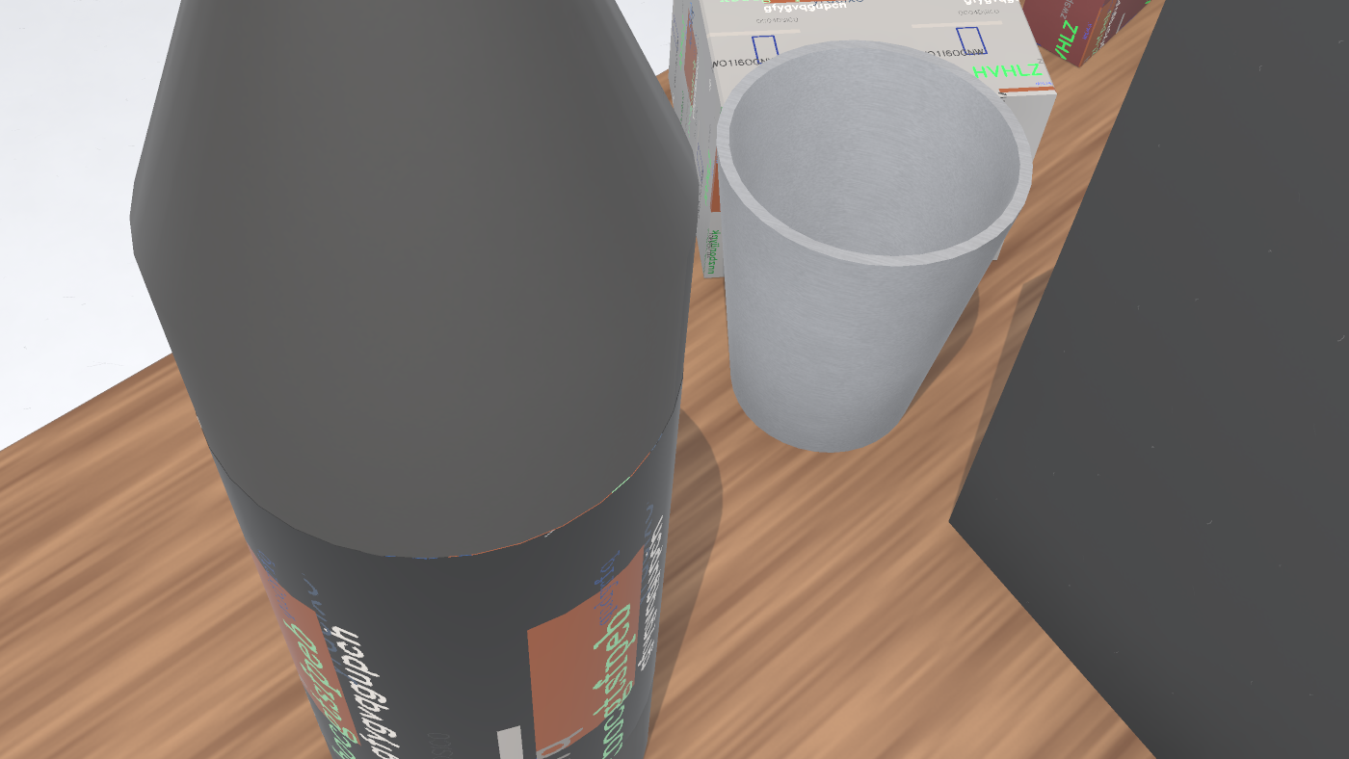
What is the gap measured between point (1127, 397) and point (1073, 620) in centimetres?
7.9

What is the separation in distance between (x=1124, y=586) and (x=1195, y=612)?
0.068 feet

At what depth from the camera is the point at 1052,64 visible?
19.39 inches

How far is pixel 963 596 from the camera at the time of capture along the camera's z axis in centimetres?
36.6

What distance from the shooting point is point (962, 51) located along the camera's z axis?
387mm

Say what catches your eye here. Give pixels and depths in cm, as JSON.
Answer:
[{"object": "cup", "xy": [865, 189], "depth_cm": 38.3}]

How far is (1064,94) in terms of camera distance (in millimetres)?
483

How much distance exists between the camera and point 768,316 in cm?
34.4

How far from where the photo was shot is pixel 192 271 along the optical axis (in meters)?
0.167

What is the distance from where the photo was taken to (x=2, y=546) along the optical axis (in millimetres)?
360

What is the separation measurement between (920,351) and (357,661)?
174 mm

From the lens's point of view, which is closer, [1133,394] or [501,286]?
[501,286]

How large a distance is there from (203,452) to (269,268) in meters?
0.237

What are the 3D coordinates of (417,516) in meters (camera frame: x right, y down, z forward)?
(-0.034, 0.018, 0.187)

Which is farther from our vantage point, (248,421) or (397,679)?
(397,679)

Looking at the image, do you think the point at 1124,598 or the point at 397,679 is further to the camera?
the point at 1124,598

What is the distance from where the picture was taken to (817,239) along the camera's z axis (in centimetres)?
39.7

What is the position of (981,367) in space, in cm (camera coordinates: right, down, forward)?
(9.0, -0.4, 41.1)
